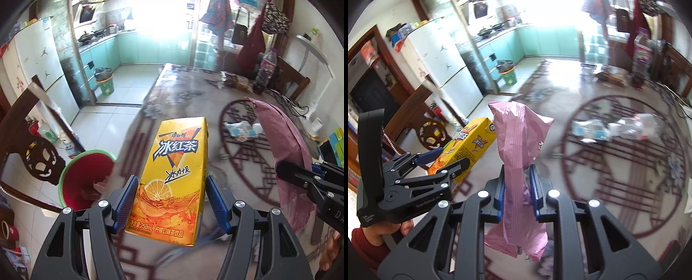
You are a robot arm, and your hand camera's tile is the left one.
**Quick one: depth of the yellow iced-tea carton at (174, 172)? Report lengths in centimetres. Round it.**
11 cm

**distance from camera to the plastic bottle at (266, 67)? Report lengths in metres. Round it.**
0.38 m

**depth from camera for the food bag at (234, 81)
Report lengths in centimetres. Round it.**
48 cm

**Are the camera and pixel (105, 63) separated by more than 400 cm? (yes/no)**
no

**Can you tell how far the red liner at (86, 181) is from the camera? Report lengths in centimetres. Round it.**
43 cm

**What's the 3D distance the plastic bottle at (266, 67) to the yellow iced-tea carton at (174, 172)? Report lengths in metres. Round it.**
0.60 m

